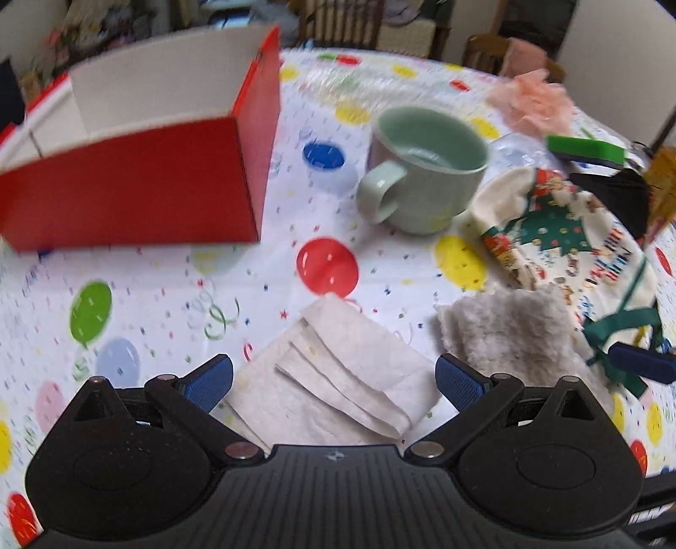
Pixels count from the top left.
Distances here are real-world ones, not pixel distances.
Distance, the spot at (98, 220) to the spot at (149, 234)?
4.4 centimetres
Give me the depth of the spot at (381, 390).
15.9 centimetres or so.
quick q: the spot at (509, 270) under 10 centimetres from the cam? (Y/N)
N
